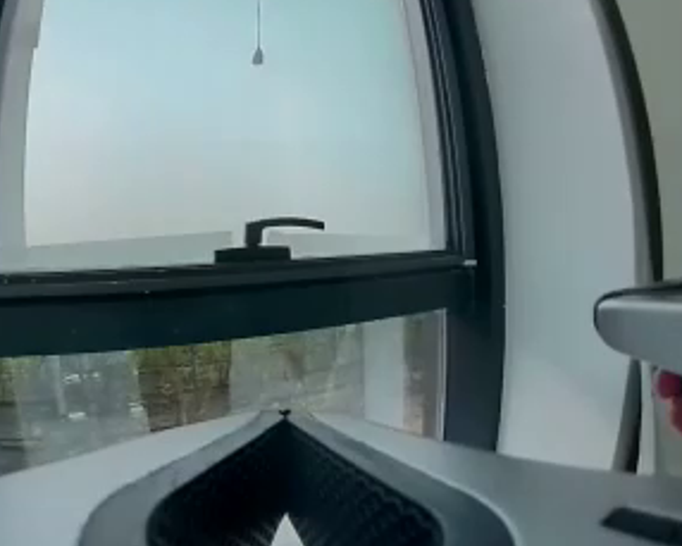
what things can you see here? a window with a dark frame and a handle, a hanging cord, some greenery outside, a pale wall, grey and black equipment, and a bit of something red.
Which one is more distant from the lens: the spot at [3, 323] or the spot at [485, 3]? I'd go with the spot at [485, 3].
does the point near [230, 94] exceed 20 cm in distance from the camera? Yep.
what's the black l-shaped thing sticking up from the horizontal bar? it's a window handle.
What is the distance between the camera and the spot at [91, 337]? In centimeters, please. Depth: 39.2 cm.
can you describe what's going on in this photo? the camera is looking toward a dark-framed window set in a pale wall, with a hazy sky behind the upper pane and some greenery showing through the lower one. a grey and black piece of equipment fills the bottom of the view. part of another grey piece and a bit of something red show at the right edge.
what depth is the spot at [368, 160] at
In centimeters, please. Estimated at 66.4 cm.
